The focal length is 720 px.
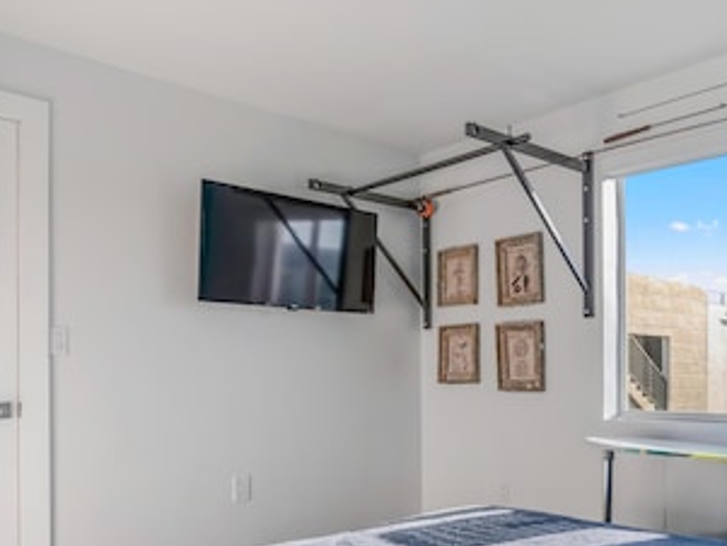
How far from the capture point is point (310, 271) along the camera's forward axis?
12.2ft

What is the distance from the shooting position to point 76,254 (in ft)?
10.8

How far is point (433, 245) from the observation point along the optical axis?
14.1 feet

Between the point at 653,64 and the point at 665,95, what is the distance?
6.5 inches

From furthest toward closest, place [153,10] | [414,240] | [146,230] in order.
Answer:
1. [414,240]
2. [146,230]
3. [153,10]

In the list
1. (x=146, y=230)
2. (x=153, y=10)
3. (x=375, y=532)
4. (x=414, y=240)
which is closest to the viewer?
(x=375, y=532)

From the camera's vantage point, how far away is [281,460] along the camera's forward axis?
3710 millimetres

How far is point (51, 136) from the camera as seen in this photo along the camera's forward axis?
330cm

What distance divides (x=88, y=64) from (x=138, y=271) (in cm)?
88

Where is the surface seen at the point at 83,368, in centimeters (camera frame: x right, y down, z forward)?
(-115, 42, 324)

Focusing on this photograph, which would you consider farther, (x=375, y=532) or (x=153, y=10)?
(x=153, y=10)

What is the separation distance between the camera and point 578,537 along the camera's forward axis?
1858 millimetres

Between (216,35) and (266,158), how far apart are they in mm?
855

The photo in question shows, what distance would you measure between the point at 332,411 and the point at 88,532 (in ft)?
4.25

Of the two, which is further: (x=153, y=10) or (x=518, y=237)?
(x=518, y=237)

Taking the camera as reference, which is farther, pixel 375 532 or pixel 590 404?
pixel 590 404

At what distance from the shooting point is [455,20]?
284cm

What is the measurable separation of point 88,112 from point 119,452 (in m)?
1.46

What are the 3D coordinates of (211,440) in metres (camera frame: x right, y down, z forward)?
(-0.70, 0.81, 3.52)

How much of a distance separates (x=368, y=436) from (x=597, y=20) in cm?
242

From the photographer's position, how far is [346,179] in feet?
13.7

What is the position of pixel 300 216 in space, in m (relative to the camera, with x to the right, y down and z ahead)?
(-0.28, -0.26, 3.73)

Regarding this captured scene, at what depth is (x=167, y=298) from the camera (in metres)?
3.50
